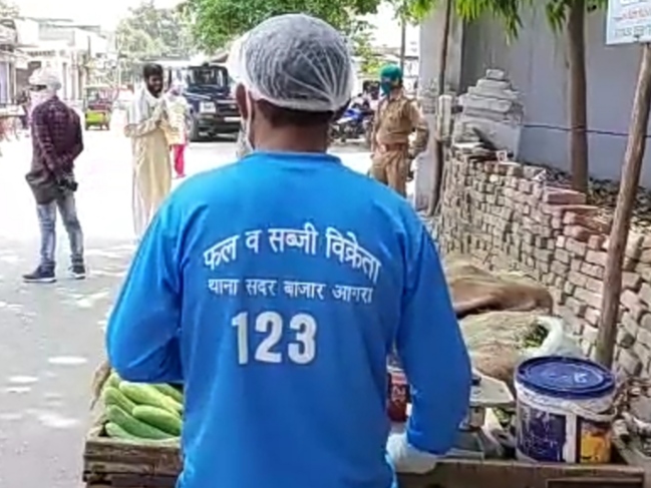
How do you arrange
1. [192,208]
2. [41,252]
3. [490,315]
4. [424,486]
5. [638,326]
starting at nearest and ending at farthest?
[192,208]
[424,486]
[490,315]
[638,326]
[41,252]

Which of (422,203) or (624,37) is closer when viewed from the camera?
(624,37)

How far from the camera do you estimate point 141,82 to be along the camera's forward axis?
29.1ft

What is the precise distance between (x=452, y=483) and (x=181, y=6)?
22.3 metres

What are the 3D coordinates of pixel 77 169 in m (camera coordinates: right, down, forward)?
(-3.94, -1.18, 17.41)

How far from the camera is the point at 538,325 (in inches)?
151

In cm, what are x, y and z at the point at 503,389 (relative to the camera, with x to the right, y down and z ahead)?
(46, 38, 287)

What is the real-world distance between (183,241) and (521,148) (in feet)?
26.7

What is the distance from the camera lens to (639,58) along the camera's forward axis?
767cm

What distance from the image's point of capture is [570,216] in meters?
6.06

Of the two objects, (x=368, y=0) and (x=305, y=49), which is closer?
(x=305, y=49)

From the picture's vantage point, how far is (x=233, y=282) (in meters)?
1.81

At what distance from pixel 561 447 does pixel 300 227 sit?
108cm

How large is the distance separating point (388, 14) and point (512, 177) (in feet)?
52.2

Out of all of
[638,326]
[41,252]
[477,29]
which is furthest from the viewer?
[477,29]

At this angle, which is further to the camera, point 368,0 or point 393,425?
point 368,0

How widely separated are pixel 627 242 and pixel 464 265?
894 mm

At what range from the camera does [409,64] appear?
95.4ft

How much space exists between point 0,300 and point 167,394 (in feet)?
16.6

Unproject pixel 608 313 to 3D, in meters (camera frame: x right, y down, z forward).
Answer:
(1.13, 0.28, 4.42)

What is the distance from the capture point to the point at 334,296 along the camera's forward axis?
71.4 inches

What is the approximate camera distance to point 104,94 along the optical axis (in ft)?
109

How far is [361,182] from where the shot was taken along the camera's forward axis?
1868mm
